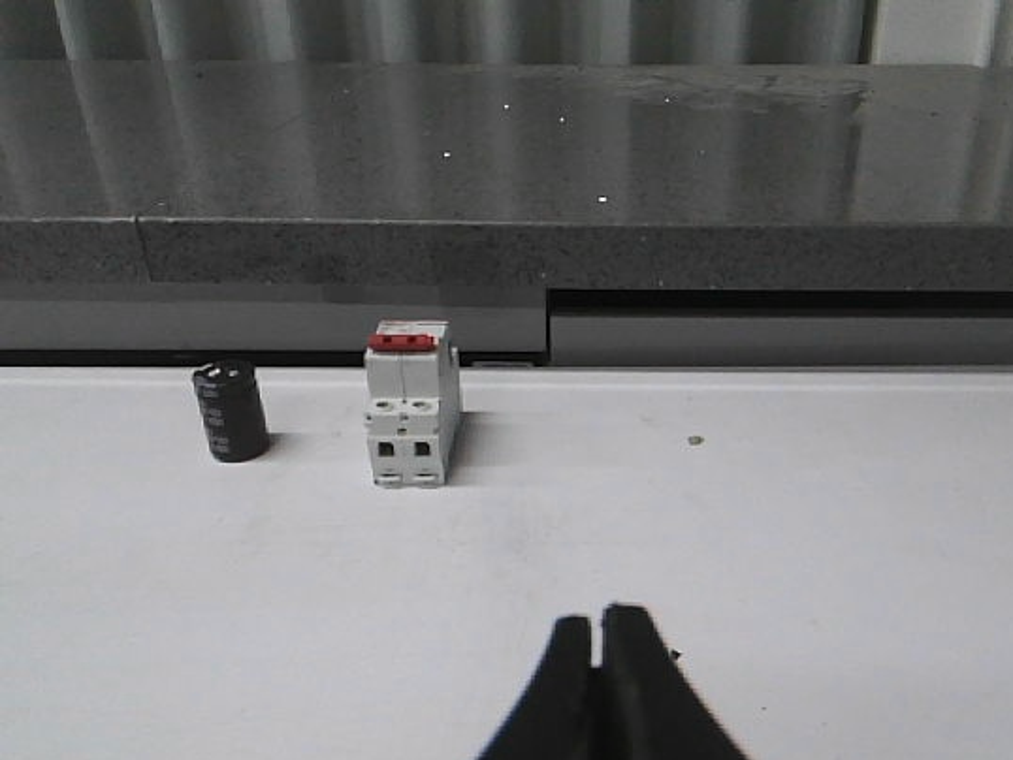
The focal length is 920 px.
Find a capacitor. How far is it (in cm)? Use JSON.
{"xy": [223, 384], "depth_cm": 46.7}
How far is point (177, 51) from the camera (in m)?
1.037
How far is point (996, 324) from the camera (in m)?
0.586
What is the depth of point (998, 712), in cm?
33.8
